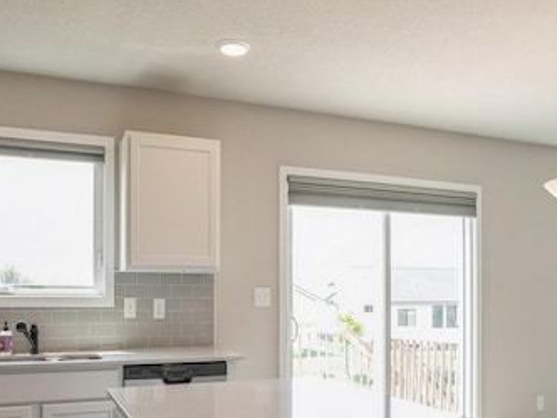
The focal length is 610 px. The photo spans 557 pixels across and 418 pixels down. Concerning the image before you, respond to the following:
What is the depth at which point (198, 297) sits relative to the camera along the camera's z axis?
3.78 metres

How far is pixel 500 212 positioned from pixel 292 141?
1.88 meters

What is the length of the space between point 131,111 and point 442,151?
7.68 ft

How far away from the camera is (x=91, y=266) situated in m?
3.63

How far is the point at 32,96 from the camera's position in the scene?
360 centimetres

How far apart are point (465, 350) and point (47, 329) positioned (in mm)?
3059

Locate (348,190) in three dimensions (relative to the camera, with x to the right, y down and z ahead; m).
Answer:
(0.49, -0.12, 4.32)

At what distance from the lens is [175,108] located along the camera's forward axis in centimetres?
391

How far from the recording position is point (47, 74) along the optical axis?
360cm

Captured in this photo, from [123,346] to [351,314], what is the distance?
1.66 metres

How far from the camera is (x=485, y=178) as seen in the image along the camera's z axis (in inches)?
192

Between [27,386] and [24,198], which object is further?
[24,198]

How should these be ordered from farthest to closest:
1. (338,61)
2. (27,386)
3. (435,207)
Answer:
(435,207)
(338,61)
(27,386)

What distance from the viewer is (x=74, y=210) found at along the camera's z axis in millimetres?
3663

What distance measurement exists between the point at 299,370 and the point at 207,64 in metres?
2.06

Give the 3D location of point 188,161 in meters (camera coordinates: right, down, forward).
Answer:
(-0.51, -0.26, 3.51)

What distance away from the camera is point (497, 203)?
4.88 meters

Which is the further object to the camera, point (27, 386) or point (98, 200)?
point (98, 200)

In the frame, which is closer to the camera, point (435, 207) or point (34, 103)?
point (34, 103)

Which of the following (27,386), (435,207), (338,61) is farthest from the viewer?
(435,207)

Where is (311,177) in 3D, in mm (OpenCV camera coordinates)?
(226, -207, 4209)

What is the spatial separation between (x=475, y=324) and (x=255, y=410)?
3.27m

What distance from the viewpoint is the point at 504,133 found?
4.81 metres
